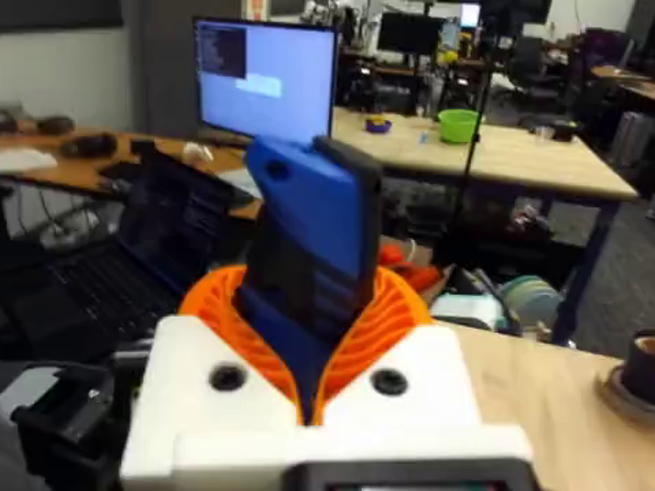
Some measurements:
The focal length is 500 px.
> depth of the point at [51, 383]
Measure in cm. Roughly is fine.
38 cm
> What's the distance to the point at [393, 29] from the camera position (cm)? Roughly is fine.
411 cm
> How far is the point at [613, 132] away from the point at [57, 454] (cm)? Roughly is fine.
565 cm
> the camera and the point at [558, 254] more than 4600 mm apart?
No
